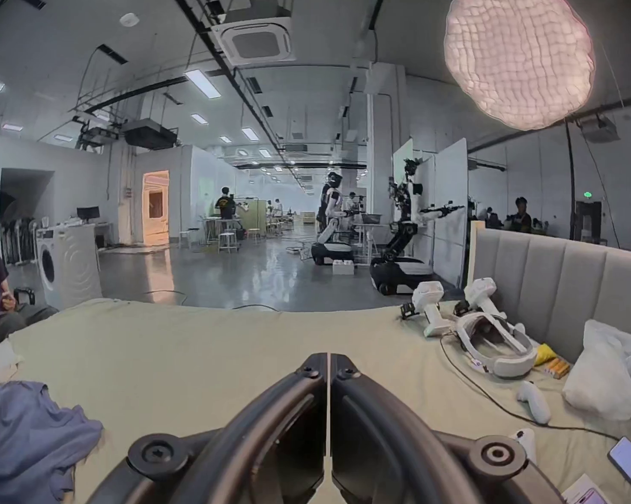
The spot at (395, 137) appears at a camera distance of 550 centimetres.
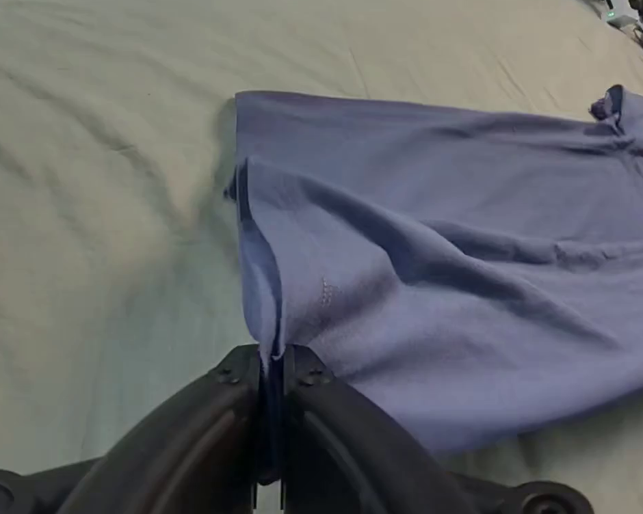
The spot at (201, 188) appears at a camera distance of 28 centimetres.
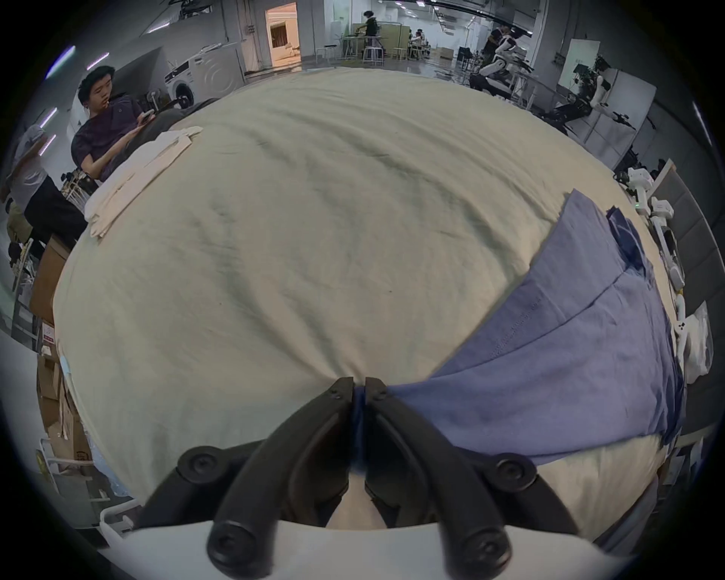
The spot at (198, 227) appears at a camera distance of 15 centimetres.
